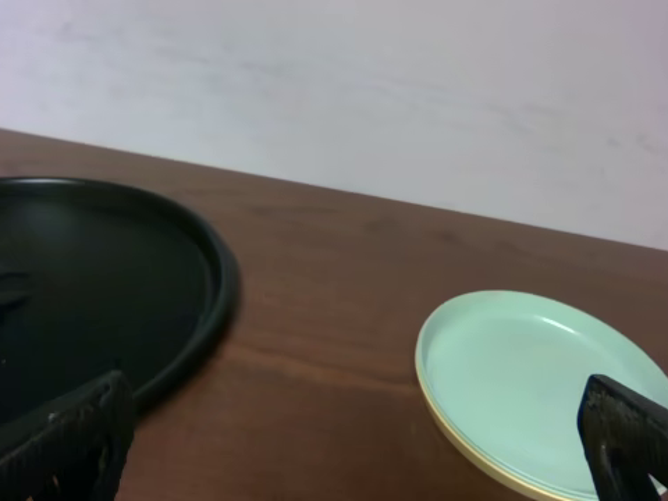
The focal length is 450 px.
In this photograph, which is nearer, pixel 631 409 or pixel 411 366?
pixel 631 409

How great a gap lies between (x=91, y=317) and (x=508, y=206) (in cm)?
51.2

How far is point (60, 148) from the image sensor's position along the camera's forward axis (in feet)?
2.034

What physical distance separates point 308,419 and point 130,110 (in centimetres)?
50.7

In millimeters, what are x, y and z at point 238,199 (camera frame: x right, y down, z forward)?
(-117, -63, 561)

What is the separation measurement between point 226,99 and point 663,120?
0.547 meters

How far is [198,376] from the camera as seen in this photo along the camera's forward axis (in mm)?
315

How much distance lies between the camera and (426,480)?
0.269m

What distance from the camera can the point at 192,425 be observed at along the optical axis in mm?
282

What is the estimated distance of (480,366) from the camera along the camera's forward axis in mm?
348

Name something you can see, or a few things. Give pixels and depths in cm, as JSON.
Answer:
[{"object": "round tray", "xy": [209, 298], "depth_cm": 38.0}, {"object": "top plate", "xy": [543, 383], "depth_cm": 34.3}]

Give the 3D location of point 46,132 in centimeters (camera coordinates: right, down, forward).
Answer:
(-40.4, -16.6, 64.6)

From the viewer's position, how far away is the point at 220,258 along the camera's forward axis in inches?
16.16

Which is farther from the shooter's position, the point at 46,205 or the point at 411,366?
the point at 46,205

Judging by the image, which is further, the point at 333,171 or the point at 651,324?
the point at 333,171

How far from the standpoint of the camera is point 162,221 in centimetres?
47.4

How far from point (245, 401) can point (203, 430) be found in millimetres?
33

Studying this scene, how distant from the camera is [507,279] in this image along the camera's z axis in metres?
0.486
